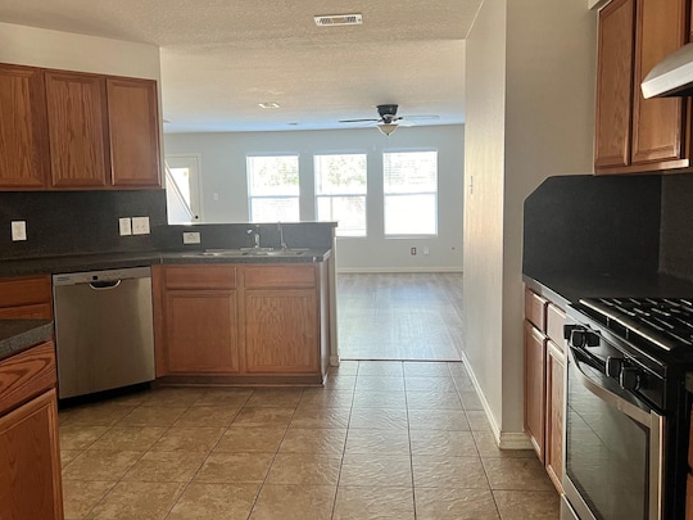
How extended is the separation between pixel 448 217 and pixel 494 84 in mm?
6325

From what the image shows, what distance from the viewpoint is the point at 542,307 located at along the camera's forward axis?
8.00ft

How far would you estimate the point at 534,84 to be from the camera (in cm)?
267

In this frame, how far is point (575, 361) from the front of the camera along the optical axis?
1.89 metres

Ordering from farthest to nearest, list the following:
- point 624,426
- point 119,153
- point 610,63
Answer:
point 119,153 → point 610,63 → point 624,426

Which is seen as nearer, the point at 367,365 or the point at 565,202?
the point at 565,202

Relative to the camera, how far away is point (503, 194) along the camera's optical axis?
2773 millimetres

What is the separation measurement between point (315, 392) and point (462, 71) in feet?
10.3

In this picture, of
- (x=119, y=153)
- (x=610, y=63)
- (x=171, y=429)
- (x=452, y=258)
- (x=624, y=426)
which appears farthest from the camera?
(x=452, y=258)

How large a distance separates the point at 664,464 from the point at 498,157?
179 centimetres

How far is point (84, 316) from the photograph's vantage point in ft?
11.2

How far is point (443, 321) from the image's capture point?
573cm

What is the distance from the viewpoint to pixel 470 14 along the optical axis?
3.49m

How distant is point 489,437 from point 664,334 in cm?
170

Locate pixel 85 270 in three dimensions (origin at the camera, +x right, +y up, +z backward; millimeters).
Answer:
(-1565, -61, -3391)

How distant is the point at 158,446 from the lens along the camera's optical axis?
9.68 feet

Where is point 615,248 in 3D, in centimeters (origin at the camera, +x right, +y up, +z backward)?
(130, 6, -282)

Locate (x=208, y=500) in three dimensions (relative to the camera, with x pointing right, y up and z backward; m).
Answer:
(-0.58, -1.01, -2.42)

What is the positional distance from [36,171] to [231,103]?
328cm

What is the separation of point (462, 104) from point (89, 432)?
18.2 ft

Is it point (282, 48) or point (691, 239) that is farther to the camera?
point (282, 48)

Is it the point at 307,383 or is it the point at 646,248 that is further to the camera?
the point at 307,383

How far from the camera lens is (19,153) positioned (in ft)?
11.2
